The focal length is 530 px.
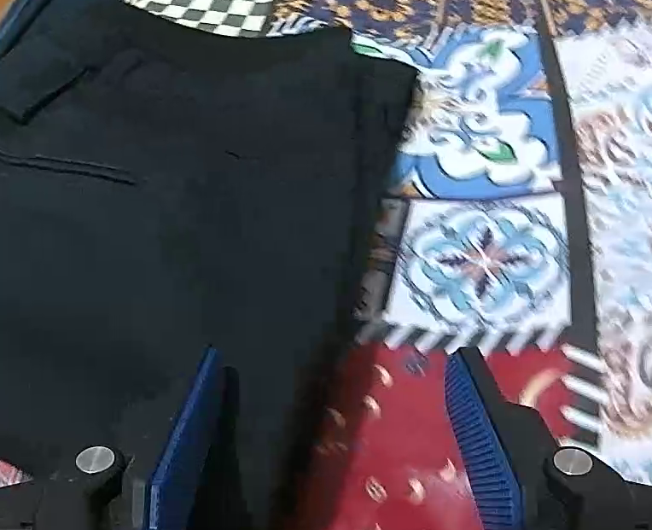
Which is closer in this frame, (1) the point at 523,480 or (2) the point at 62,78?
(1) the point at 523,480

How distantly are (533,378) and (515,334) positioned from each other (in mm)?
17

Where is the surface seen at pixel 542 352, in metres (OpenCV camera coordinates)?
(0.066, 0.027, 0.151)

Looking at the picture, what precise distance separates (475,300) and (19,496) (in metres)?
0.147

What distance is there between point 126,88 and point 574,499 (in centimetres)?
22.8

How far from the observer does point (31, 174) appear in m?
0.184

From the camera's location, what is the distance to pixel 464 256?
0.619 feet

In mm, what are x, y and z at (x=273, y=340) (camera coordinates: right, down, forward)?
(-15, 21, 147)

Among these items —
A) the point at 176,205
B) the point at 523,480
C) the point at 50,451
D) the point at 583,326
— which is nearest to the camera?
the point at 523,480

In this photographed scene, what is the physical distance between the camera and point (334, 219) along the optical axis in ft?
0.567

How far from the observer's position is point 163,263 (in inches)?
6.31

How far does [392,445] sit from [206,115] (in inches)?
5.65

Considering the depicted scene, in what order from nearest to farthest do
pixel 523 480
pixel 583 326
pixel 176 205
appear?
pixel 523 480 → pixel 583 326 → pixel 176 205

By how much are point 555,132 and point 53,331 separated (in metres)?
0.208

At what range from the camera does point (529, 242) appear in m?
0.183

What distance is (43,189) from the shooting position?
7.03 inches

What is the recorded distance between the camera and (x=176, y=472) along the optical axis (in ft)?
0.265

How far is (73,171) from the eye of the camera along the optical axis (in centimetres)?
18.4

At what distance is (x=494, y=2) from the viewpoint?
297 millimetres

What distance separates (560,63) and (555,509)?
8.71 inches

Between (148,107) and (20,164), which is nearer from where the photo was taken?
(20,164)

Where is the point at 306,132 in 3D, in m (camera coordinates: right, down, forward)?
(-0.007, -0.050, 0.196)
